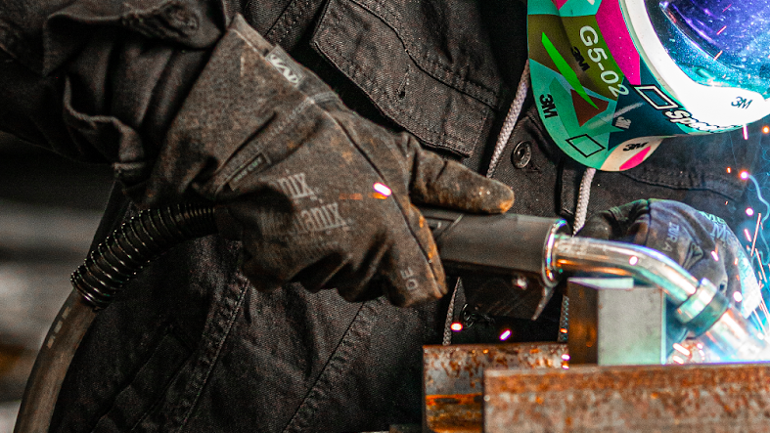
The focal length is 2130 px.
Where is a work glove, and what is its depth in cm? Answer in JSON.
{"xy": [308, 179], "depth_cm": 129.9}
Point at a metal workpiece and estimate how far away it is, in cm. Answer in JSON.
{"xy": [640, 400], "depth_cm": 126.3}
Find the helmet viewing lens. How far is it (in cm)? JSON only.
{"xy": [742, 18], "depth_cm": 152.5}
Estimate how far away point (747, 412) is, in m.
1.279
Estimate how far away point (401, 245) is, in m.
1.321
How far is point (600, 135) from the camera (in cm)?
161.2
